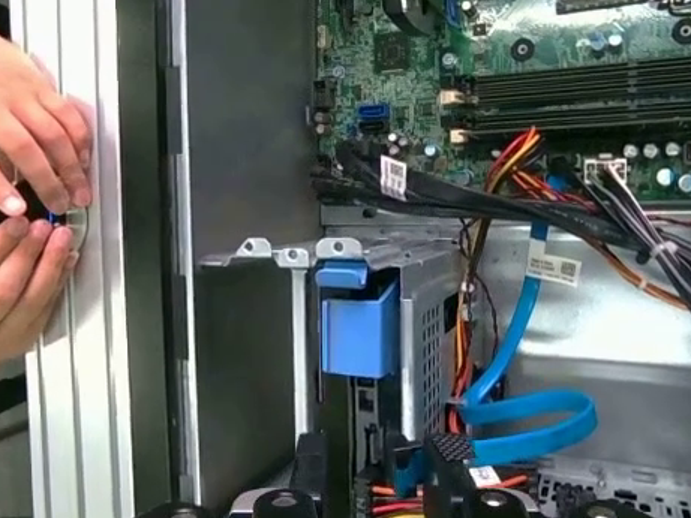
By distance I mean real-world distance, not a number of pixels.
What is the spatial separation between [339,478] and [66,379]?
0.356 metres

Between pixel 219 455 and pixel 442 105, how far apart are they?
0.659 ft

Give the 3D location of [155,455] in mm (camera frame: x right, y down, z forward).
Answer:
(-71, 73, 224)

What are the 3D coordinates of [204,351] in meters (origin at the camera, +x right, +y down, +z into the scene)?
(-0.054, 0.035, 0.231)

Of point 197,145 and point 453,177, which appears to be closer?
point 197,145

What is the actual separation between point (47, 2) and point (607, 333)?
0.474m

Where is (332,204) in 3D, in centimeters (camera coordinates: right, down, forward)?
(-0.8, -3.3, 35.9)

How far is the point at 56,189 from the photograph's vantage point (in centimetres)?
41.9

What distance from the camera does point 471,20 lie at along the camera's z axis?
0.315 metres

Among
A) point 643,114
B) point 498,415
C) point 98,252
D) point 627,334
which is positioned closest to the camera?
point 498,415

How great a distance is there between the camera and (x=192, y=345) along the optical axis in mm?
221

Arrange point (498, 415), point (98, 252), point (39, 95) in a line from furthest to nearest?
point (98, 252), point (39, 95), point (498, 415)

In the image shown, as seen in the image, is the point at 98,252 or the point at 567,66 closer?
the point at 567,66

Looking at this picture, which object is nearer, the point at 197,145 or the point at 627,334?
the point at 197,145

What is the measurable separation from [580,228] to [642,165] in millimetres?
65

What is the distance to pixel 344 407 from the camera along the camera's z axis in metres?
0.215

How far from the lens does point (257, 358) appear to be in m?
0.293

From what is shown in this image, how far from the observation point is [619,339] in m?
0.317

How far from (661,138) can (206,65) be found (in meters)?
0.212

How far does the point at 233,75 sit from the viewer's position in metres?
0.253

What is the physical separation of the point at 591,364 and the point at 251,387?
0.181m

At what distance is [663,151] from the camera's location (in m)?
0.280

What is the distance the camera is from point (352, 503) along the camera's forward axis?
0.710 feet
